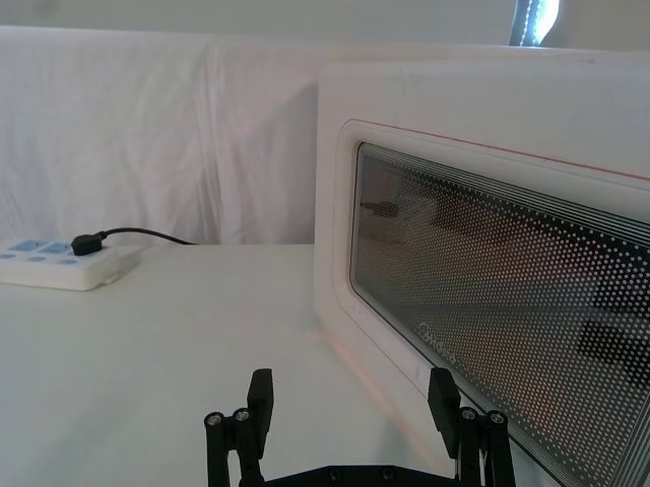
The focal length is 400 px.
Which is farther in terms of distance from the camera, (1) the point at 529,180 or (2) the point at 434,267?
(2) the point at 434,267

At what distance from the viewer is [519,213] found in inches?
7.60

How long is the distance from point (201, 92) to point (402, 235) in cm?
46.0

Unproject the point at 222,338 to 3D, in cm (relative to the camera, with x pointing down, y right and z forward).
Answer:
(9.3, -10.3, 39.3)

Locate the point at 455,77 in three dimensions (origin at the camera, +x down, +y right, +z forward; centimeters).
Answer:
(-8.8, 6.7, 21.3)

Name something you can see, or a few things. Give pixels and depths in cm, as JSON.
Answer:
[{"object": "swung-out microwave door", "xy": [488, 305], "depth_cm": 21.8}]

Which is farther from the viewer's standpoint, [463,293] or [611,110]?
[463,293]

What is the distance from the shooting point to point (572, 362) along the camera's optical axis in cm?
17.8

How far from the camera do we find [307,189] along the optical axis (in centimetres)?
66.7

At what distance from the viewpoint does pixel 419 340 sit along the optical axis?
276 mm

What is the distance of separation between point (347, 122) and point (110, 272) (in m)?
0.36

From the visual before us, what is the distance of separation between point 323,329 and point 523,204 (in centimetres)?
26.5

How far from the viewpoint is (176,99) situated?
0.60 metres

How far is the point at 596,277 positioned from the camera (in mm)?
165

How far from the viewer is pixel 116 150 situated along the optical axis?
2.005ft

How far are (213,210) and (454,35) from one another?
1.999 ft

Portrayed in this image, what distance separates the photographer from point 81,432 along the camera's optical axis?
0.28m

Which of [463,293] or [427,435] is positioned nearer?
[463,293]
